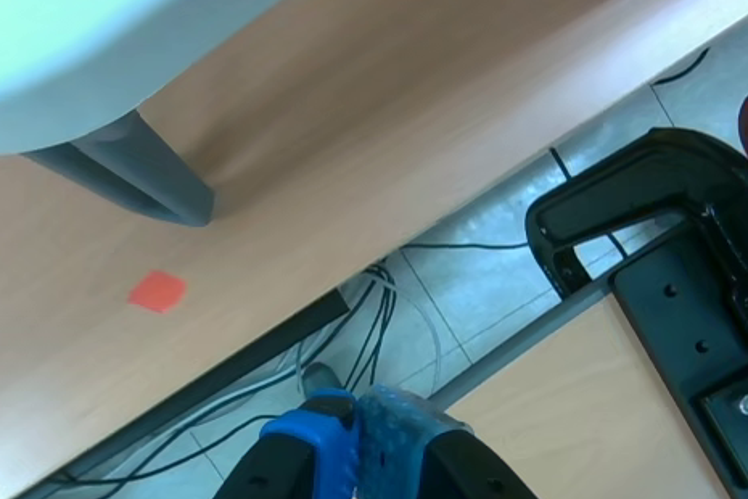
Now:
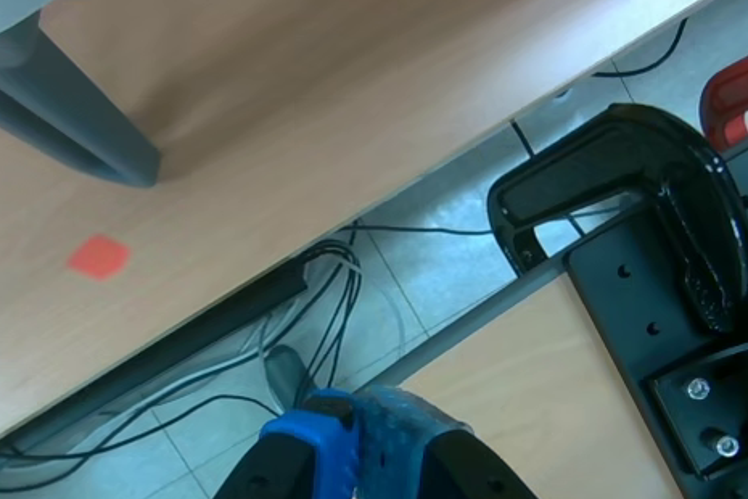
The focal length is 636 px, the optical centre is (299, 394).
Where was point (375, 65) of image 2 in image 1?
[417, 100]
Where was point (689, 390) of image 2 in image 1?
[741, 406]
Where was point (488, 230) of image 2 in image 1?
[522, 244]
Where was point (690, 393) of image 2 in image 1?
[742, 409]
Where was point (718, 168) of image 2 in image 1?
out of view
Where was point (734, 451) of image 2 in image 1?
out of view
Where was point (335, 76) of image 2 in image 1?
[379, 112]
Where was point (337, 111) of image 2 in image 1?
[381, 146]
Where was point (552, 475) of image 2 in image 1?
[604, 492]
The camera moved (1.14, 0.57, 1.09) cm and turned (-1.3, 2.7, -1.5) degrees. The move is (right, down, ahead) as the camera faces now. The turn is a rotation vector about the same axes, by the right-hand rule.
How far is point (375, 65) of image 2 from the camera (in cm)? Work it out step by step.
Match in image 1: (417, 100)
Lens distortion: small
Corrected for the turn = (417, 100) rotated by (1.3, -2.7, 1.5) degrees = (395, 88)
Shift in y = 88 - 65 = 23 px
Pixels from centre = 88 - 394 = -306 px
Depth = (focal length * move down - pixels from centre * move ahead) / shift = (636 * 0.57 - (-306) * 1.09) / 23 = (362.52 - (-333.54)) / 23 = 696.06 / 23 = 30.3 cm
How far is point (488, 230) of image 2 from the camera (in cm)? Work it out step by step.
Match in image 1: (522, 244)
Lens distortion: small
Corrected for the turn = (522, 244) rotated by (1.3, -2.7, 1.5) degrees = (494, 237)
Shift in y = 237 - 230 = 7 px, too small to triangulate
Depth ≈ 98.3 cm
